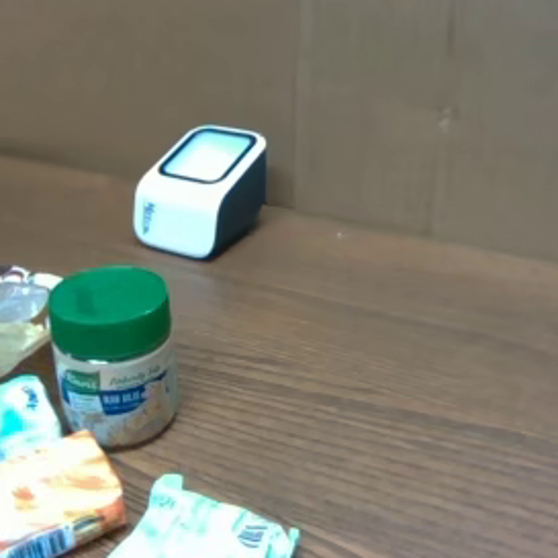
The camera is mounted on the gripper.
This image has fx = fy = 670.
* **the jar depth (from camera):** 33.9 cm.
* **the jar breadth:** 6.3 cm.
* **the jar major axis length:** 9.8 cm.
